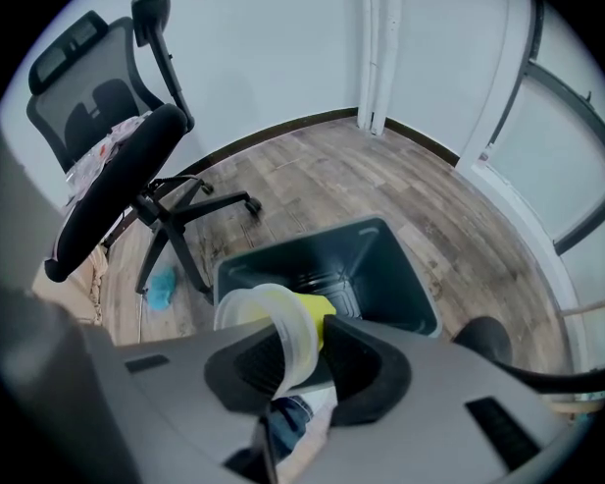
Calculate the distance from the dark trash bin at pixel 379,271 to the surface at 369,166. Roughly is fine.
My estimate is 68cm.
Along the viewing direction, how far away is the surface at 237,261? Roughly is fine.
Roughly 20cm from the viewpoint.
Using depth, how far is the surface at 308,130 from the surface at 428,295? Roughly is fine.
Around 129cm, point to point.
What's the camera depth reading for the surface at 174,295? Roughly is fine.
48cm, roughly.
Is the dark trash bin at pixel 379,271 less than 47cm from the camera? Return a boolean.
true
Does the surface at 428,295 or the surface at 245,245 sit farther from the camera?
That's the surface at 245,245.
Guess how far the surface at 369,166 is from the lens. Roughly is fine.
It's 69cm away.
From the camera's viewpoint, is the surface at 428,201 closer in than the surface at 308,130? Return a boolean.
true
